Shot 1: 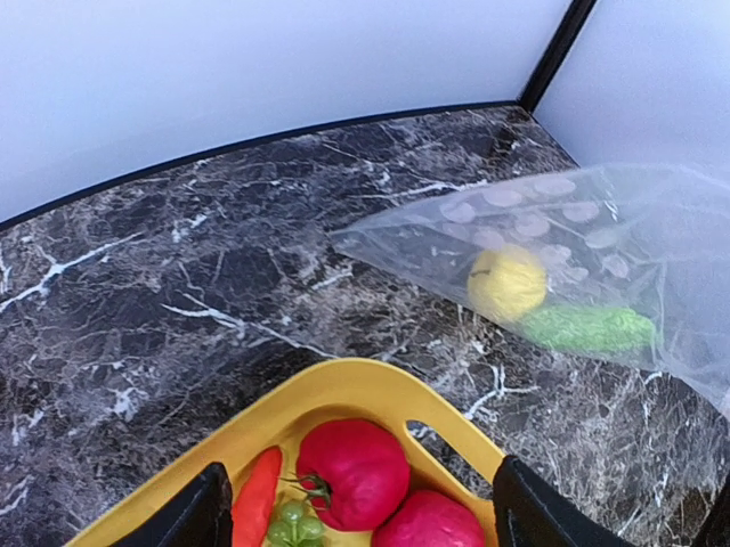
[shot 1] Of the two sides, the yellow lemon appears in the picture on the right.
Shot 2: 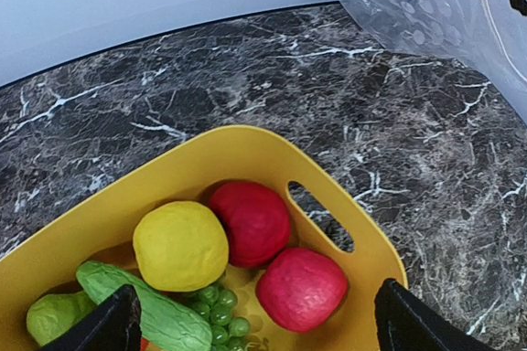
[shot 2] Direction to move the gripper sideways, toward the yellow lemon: left.
